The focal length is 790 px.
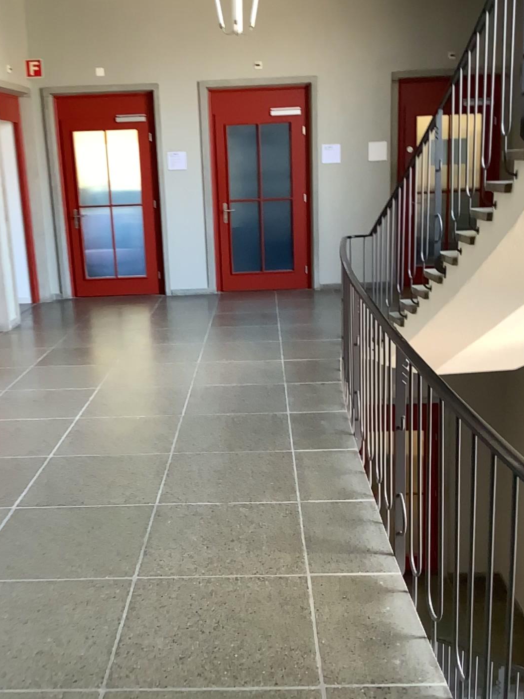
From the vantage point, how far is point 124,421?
4.96 m

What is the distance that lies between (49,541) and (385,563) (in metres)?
1.44

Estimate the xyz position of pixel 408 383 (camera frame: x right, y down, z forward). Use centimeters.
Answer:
(55, 13, 299)

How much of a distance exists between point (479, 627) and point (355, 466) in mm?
2089

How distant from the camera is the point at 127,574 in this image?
3177 mm

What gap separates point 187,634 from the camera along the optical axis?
2.78 meters

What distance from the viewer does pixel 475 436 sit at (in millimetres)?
2197

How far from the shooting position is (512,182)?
3.87m

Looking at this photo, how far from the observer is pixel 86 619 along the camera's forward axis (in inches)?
113

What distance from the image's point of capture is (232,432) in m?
4.74

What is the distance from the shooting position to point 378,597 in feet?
9.86

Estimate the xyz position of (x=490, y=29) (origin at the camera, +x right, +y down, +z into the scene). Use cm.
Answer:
(118, -166, 413)

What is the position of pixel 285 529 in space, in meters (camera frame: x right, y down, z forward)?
(0.10, 0.80, 3.55)

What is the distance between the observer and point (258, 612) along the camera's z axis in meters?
2.92
